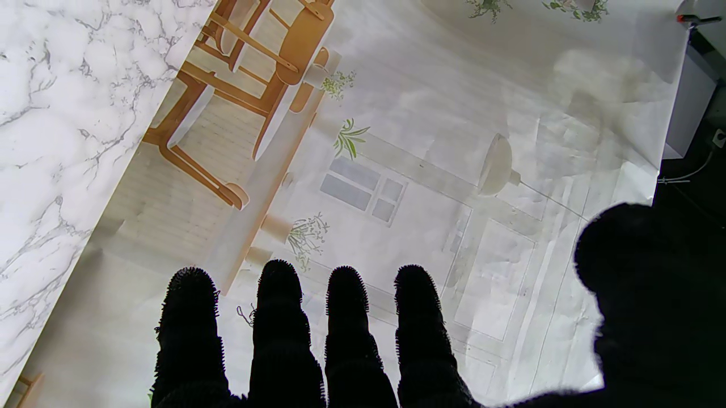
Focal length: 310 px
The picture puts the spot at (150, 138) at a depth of 48.1cm.
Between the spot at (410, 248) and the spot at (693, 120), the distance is 212.0cm.
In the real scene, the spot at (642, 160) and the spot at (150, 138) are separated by 108.8cm, point to point.
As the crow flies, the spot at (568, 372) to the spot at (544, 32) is 80.3cm.
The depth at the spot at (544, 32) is 76.5cm.
